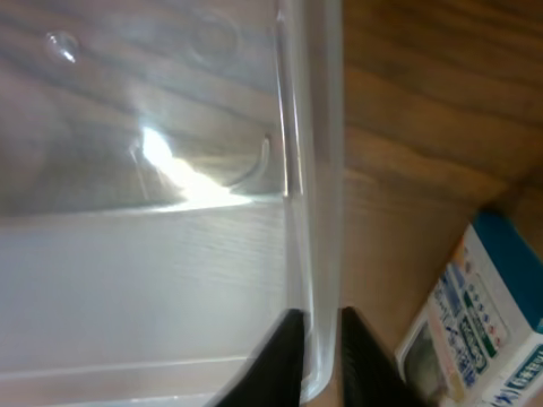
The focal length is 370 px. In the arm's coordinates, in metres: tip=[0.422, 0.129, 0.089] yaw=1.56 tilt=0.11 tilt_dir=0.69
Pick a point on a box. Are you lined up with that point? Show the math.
Box: at (501, 328)
Going straight down, the gripper lands at: (301, 173)
Error right in the image ~ 0.080 m
Error up in the image ~ -0.045 m
Image right, in the arm's axes = (cos(yaw), sin(yaw)) = (cos(1.56), sin(1.56)) = (0.011, 1.000)
Image up, in the arm's axes = (-sin(yaw), cos(yaw)) = (-1.000, 0.011)
Move = error right * image right + error up * image up = 0.080 * (0.011, 1.000) + (-0.045) * (-1.000, 0.011) = (0.046, 0.080) m
Target = tip + move = (0.422, 0.129) + (0.046, 0.080) = (0.468, 0.209) m
Length of the move = sqrt(0.046**2 + 0.080**2) = 0.092 m
Lined up (within 0.02 m)? 0.092 >= 0.02, so no
